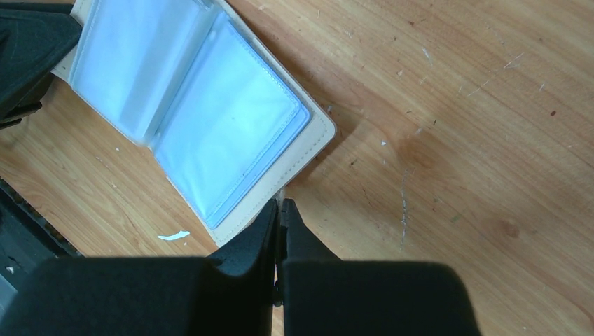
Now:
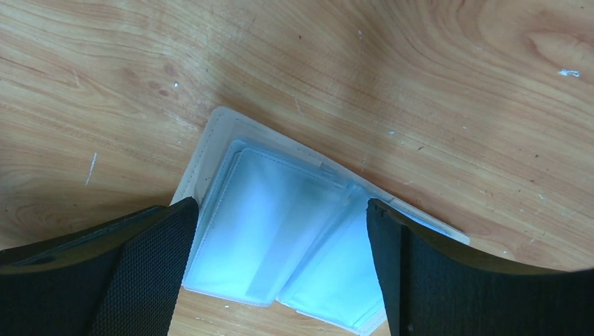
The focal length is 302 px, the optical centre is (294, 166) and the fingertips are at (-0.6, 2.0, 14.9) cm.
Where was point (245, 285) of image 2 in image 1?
[119, 107]
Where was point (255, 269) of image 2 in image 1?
[127, 90]
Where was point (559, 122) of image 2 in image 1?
out of view
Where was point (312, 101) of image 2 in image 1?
out of view
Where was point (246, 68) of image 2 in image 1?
out of view
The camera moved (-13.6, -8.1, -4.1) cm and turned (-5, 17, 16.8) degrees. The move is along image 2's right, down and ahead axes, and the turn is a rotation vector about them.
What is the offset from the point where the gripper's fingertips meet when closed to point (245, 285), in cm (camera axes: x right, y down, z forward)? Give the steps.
Same point in image 1: (119, 107)
Lens distortion: small
Without the rotation = (119, 107) rotated by (5, -17, -16.8) degrees = (-53, 144)
Shift in x = -53 - 245 = -298 px
Pixels from centre = -53 - 294 = -347 px
Depth = (focal length * move right - pixels from centre * move ahead) / shift = (302 * (-13.6) - (-347) * (-4.1)) / (-298) = (-4107.2 - 1422.7) / (-298) = -5529.9 / (-298) = 18.6 cm
Right of the camera = (x - centre x) * depth / focal length = (245 - 294) * 18.6 / 302 = -3.0 cm
Down from the camera = (y - centre y) * depth / focal length = (285 - 166) * 18.6 / 302 = 7.3 cm
Offset = (right, down, depth) - fingertips = (-3.0, 7.3, 18.6) - (-0.6, 2.0, 14.9) = (-2.4, 5.3, 3.7) cm
If I closed now, would that point be between the fingertips? no
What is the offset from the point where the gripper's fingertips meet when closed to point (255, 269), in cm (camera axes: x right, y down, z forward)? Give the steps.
Same point in image 1: (127, 90)
Lens distortion: small
Without the rotation = (127, 90) rotated by (5, -17, -16.8) degrees = (-50, 120)
Shift in x = -50 - 255 = -305 px
Pixels from centre = -50 - 294 = -344 px
Depth = (focal length * move right - pixels from centre * move ahead) / shift = (302 * (-13.6) - (-344) * (-4.1)) / (-305) = (-4107.2 - 1410.4) / (-305) = -5517.6 / (-305) = 18.1 cm
Right of the camera = (x - centre x) * depth / focal length = (255 - 294) * 18.1 / 302 = -2.3 cm
Down from the camera = (y - centre y) * depth / focal length = (269 - 166) * 18.1 / 302 = 6.2 cm
Offset = (right, down, depth) - fingertips = (-2.3, 6.2, 18.1) - (-0.6, 2.0, 14.9) = (-1.7, 4.2, 3.2) cm
If I closed now, would that point be between the fingertips? no
